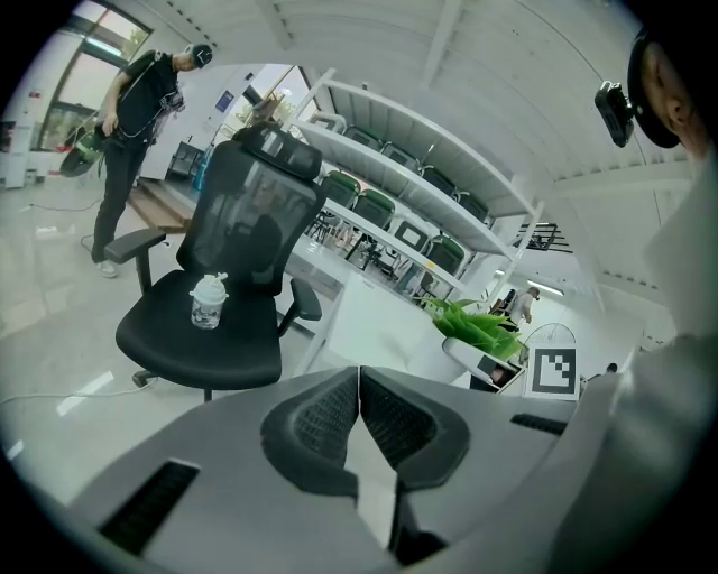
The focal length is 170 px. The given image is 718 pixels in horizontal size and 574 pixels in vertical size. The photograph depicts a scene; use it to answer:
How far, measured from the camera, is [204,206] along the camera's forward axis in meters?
0.526

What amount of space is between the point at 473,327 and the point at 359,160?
139.1 centimetres

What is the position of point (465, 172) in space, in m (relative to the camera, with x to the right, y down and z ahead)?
(0.910, -0.926, 1.163)

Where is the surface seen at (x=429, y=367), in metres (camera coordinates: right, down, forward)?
(0.114, 0.138, 0.244)

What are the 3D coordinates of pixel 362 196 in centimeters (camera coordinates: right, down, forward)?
(3.8, -61.9, 117.6)

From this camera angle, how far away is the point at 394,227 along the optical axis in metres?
1.205

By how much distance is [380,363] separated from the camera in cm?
26.7

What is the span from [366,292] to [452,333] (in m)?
0.392

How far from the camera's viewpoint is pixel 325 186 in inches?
46.84

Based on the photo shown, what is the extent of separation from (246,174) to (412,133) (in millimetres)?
1284

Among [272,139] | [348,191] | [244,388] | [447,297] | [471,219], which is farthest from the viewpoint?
[447,297]

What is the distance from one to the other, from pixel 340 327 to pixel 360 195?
113.3 cm

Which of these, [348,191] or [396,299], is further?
[348,191]

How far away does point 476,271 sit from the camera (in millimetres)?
1527

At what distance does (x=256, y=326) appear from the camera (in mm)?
581

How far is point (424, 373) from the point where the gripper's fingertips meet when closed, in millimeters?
196

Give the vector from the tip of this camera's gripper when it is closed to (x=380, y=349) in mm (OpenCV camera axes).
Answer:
(37, 78, 203)

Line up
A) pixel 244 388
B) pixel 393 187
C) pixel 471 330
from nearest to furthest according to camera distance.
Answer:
pixel 471 330, pixel 244 388, pixel 393 187

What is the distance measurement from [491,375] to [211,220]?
0.949 m

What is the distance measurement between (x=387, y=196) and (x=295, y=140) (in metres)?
1.130

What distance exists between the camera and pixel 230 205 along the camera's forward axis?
58.1 cm

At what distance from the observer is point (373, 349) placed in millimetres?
300

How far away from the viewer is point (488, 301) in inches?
44.40

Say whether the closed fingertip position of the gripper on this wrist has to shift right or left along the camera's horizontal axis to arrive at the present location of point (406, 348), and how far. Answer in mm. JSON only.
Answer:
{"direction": "right", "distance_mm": 106}

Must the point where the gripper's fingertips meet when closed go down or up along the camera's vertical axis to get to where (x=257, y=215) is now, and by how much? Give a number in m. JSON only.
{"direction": "up", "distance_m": 0.334}

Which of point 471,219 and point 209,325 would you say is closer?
point 209,325

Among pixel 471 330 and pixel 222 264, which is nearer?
pixel 471 330
